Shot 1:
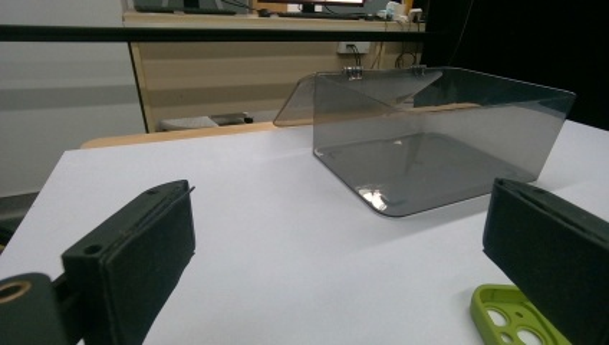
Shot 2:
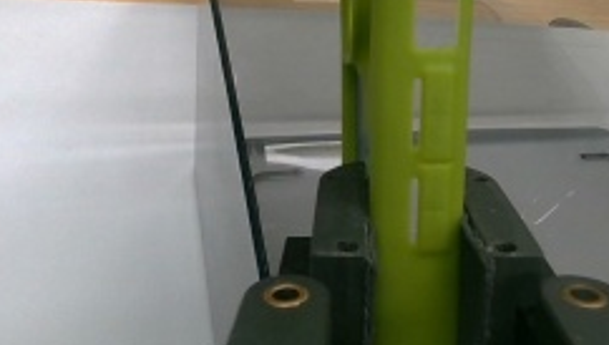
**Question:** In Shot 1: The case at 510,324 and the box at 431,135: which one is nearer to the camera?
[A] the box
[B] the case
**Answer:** [B] the case

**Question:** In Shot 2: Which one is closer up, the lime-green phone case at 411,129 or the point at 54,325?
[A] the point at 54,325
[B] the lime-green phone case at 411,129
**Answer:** [B] the lime-green phone case at 411,129

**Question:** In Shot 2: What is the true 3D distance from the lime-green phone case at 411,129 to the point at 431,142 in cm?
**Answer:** 0.4 centimeters

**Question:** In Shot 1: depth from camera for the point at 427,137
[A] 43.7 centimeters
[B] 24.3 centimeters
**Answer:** [B] 24.3 centimeters

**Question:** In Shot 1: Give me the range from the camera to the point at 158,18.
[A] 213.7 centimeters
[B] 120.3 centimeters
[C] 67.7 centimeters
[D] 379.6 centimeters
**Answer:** [B] 120.3 centimeters

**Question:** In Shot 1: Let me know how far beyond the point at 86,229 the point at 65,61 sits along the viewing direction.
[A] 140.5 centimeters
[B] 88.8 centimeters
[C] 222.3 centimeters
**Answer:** [B] 88.8 centimeters

